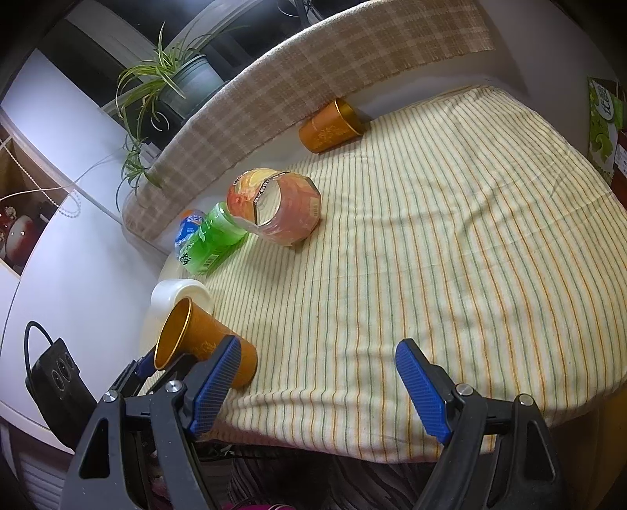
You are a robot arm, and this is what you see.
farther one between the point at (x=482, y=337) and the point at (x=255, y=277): the point at (x=255, y=277)
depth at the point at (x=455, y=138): 0.21m
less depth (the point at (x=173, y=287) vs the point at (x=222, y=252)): the point at (x=173, y=287)
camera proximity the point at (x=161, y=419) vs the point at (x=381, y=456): the point at (x=161, y=419)
